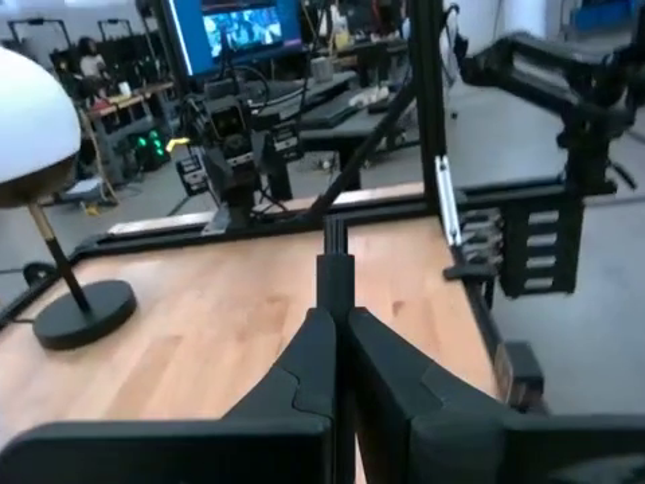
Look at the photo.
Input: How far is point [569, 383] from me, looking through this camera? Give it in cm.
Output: 144
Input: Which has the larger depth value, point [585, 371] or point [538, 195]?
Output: point [585, 371]
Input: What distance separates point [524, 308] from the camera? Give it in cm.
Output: 181
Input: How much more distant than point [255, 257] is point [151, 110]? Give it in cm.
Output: 474
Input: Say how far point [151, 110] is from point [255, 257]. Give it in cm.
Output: 547
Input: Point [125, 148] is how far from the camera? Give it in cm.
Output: 482
